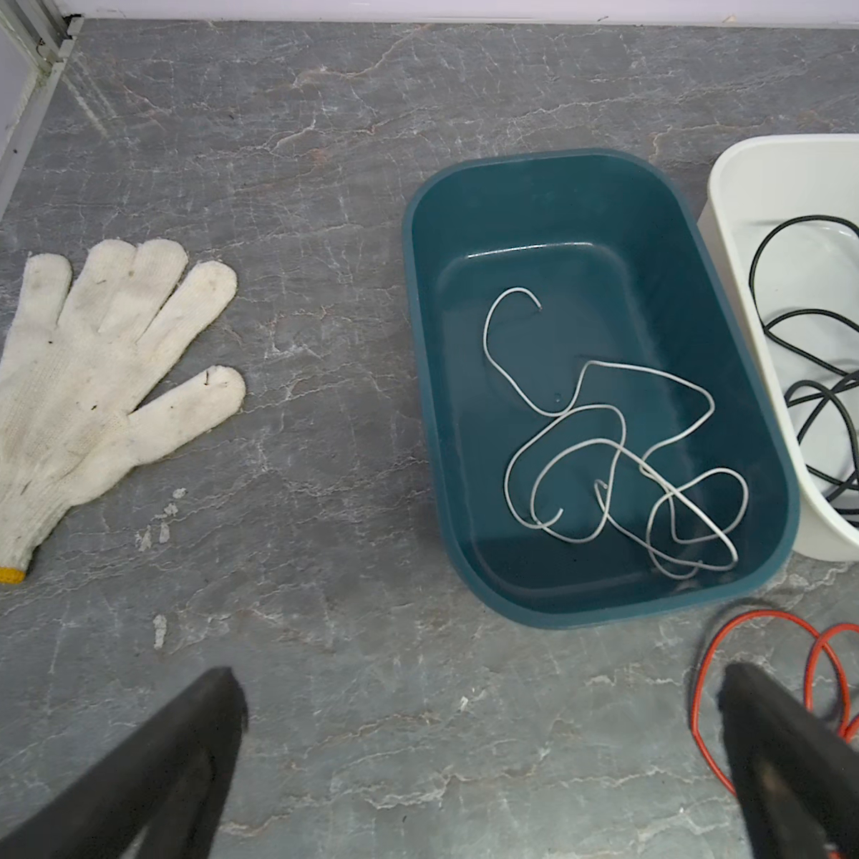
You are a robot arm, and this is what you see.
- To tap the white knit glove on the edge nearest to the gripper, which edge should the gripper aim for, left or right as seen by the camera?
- right
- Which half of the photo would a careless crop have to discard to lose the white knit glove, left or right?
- left
